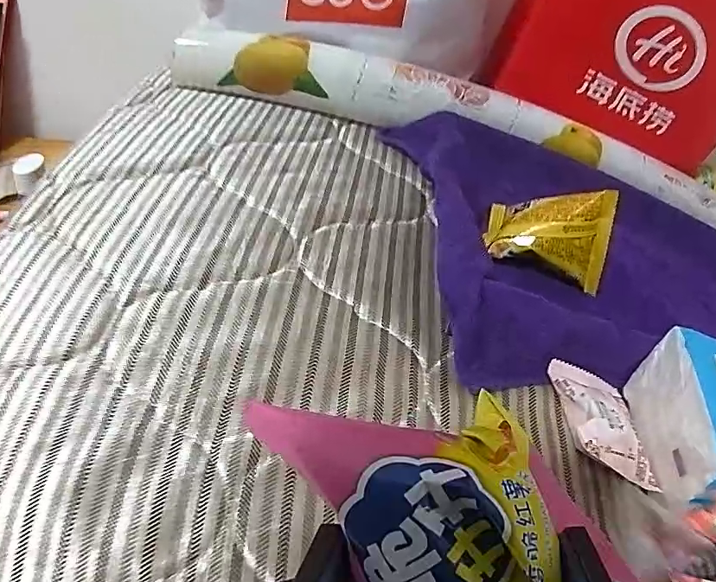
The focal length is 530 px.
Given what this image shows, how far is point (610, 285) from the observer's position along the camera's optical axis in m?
0.35

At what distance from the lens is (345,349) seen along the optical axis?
24.8 centimetres

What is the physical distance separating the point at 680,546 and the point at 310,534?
0.17m

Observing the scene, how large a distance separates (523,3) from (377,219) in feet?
0.91

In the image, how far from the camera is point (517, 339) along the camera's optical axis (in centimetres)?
24.7

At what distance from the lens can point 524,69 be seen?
427 millimetres

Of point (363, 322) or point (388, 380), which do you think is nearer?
point (388, 380)

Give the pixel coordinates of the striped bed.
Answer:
[116,366]

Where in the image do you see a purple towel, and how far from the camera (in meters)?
(533, 325), 0.247 meters

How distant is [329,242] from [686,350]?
0.20 meters

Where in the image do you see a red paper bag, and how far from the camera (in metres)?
(643, 28), 0.372 metres

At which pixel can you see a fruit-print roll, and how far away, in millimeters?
(375, 80), 385 millimeters

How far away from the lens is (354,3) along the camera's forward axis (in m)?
0.37

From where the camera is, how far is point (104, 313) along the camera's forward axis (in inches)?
9.12

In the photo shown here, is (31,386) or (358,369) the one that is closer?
(31,386)

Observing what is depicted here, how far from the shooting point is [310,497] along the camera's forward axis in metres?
0.19

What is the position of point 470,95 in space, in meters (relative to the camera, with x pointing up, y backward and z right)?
(0.155, -0.390, 0.080)

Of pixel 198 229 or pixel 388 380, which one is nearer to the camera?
pixel 388 380

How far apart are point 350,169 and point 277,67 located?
0.10 metres

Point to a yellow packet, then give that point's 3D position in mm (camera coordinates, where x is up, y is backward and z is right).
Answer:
(557, 227), at (41, -301, 116)

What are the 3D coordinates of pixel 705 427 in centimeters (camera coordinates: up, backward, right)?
(-5.7, -19.9, 15.7)

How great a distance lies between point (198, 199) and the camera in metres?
0.30
